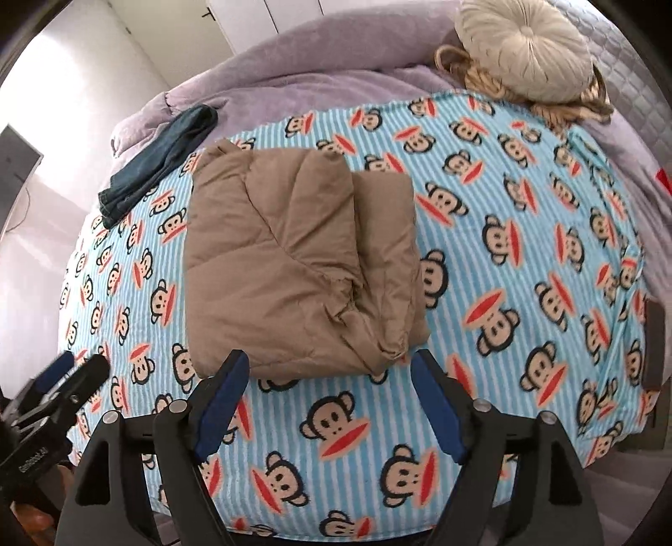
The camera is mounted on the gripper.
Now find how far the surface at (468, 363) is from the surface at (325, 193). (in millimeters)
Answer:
255 millimeters.
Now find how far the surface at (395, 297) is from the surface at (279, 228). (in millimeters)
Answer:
133 millimeters.
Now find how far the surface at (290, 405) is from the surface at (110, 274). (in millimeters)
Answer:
533 millimeters.
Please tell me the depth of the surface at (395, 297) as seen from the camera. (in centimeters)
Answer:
23.7 centimeters.
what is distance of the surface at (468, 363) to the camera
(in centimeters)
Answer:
26.8 centimeters.
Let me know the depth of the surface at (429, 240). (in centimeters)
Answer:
33.6 centimeters.
